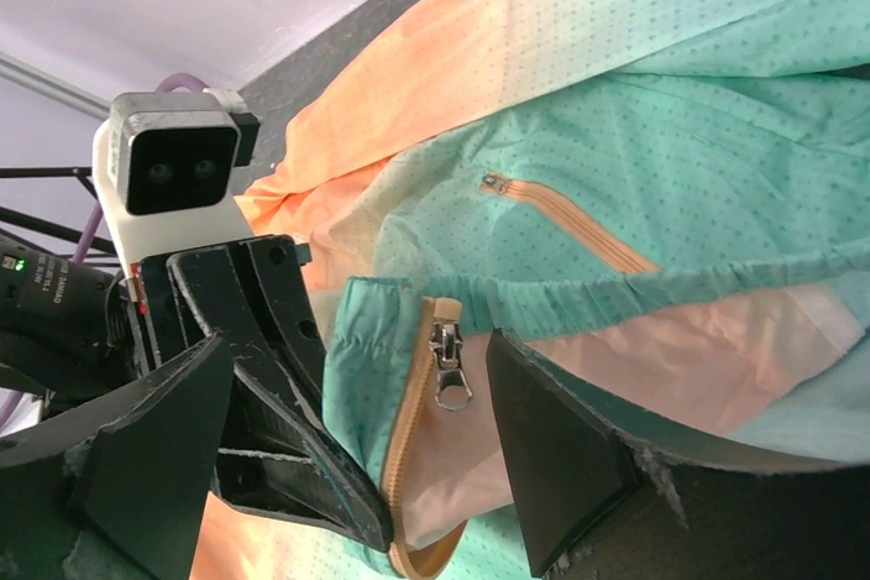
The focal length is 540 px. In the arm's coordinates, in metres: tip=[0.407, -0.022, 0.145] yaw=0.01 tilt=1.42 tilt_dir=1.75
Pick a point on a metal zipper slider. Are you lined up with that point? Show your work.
Metal zipper slider: pixel (450, 359)
Going straight down, the gripper lands at: (421, 364)
Offset right in the picture ≈ 0.008 m
Offset up in the picture ≈ 0.001 m
Picture right, in the arm's axes = (cos(yaw), sin(yaw)) = (cos(0.01), sin(0.01)) = (1.000, 0.010)
Picture up, in the arm's axes = (-sin(yaw), cos(yaw)) = (-0.010, 1.000)
Move = offset right × picture right + offset up × picture up = 0.008 × (1.000, 0.010) + 0.001 × (-0.010, 1.000) = (0.008, 0.001) m
New position = tip + move = (0.407, -0.022) + (0.008, 0.001) = (0.415, -0.021) m
Distance to move = √(0.008² + 0.001²) = 0.008 m
Lined up (within 0.02 m)? 0.008 < 0.02, so yes
